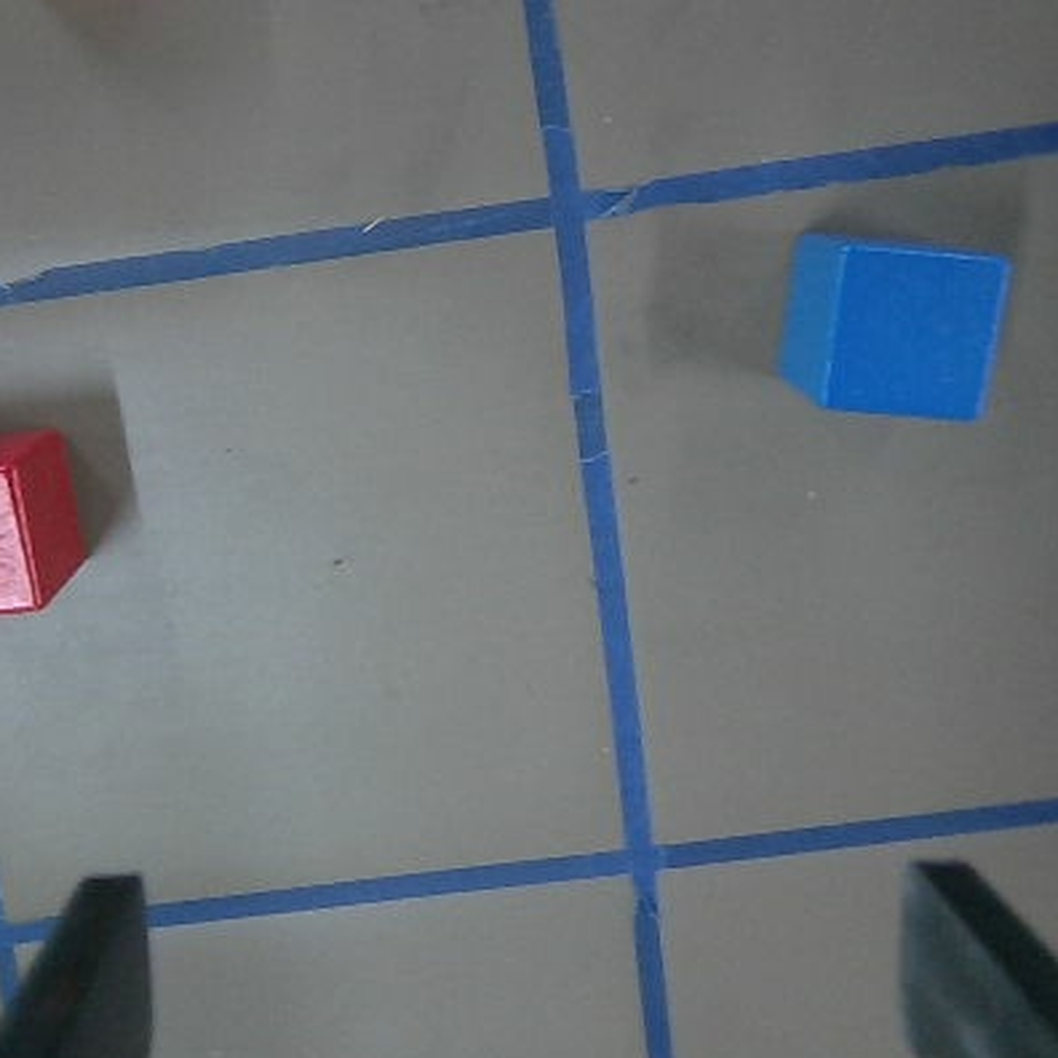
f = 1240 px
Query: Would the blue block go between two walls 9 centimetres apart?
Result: Yes.
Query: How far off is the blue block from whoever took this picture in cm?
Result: 36.4 centimetres.
